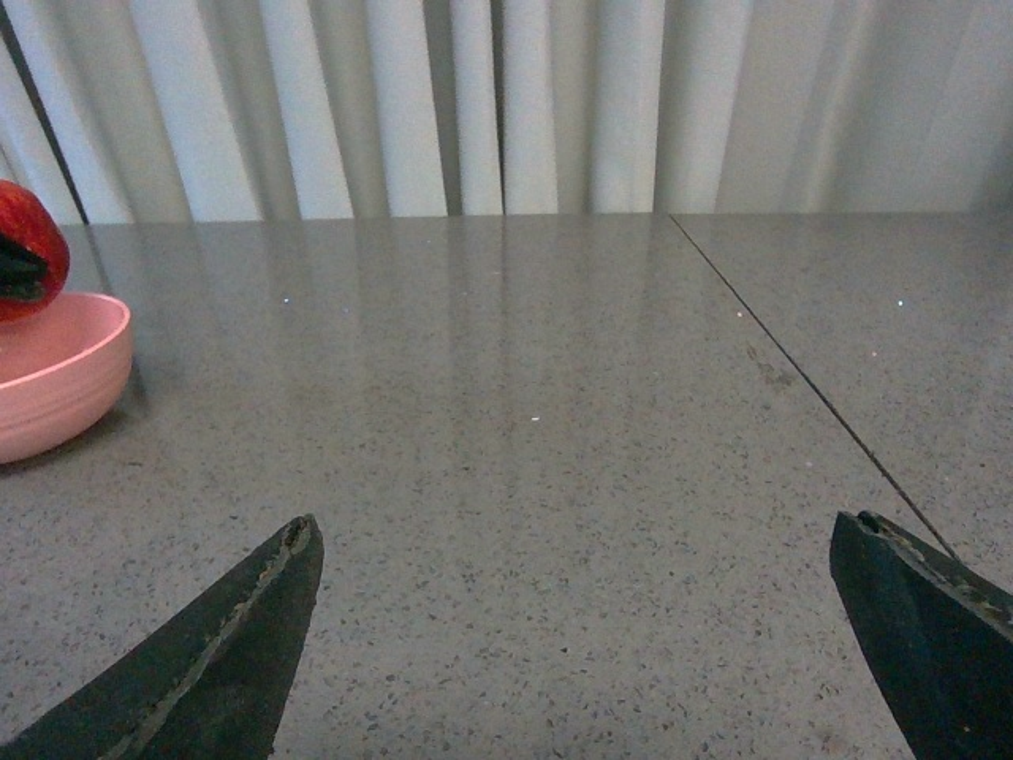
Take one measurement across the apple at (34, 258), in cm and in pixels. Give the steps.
Real span ≈ 6.3 cm
Opposite edges: (34, 197), (34, 312)
Span in pixels = 312 - 197 = 115 px
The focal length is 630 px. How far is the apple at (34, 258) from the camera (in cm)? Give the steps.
Distance from the camera = focal length · real span / span in pixels = 630 · 6.3 / 115 = 34.5 cm
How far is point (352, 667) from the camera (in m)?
0.220
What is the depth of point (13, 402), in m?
0.282
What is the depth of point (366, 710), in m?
0.207
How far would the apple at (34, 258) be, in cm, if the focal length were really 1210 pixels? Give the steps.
Distance from the camera = focal length · real span / span in pixels = 1210 · 6.3 / 115 = 66.3 cm
